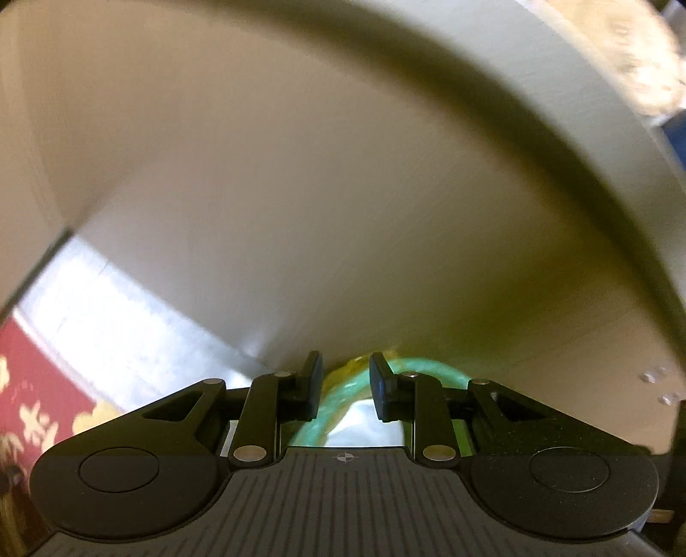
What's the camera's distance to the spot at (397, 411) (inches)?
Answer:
about 4.2 inches
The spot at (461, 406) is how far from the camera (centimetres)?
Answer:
about 8.9 centimetres
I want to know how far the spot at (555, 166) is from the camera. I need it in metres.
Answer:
about 0.153 metres
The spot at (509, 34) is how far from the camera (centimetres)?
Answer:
about 11.2 centimetres
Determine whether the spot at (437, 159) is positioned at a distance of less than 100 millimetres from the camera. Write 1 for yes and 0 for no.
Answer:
0
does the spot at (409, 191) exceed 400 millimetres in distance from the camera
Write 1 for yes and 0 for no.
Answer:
0
